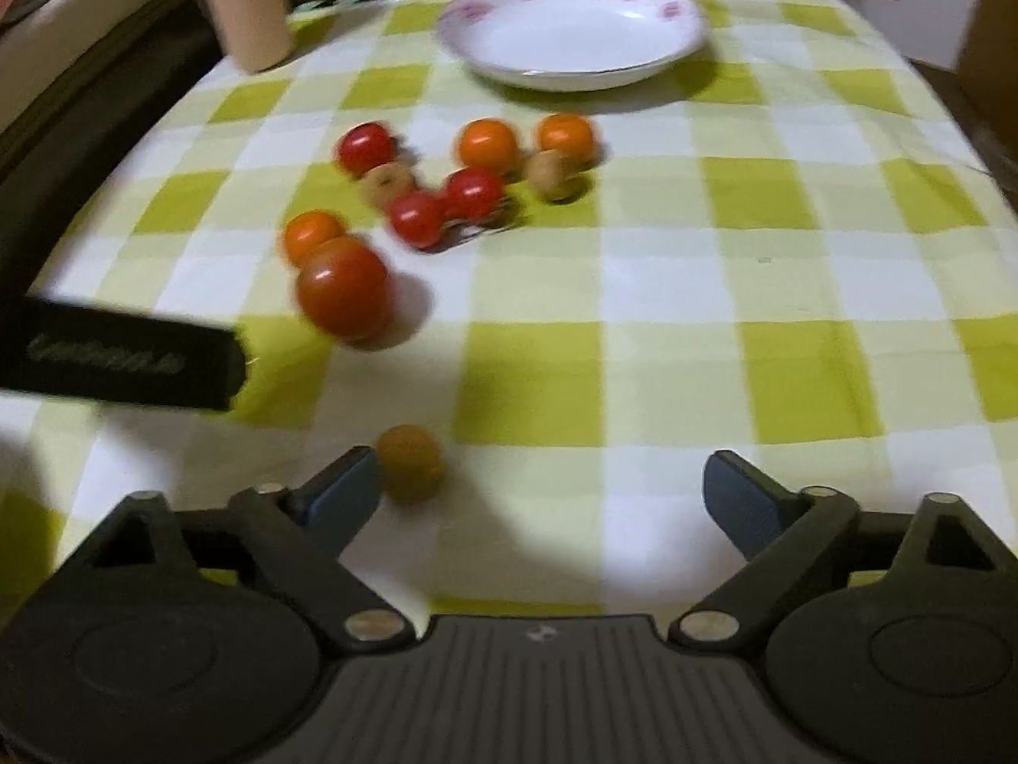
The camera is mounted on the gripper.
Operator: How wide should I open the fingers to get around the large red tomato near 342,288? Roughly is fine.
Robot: I'd put it at 0.04 m.
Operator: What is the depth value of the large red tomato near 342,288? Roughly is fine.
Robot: About 0.21 m from the camera.
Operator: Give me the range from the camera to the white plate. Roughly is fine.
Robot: Roughly 0.39 m.
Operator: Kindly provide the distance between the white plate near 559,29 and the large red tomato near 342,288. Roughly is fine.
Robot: About 0.29 m.
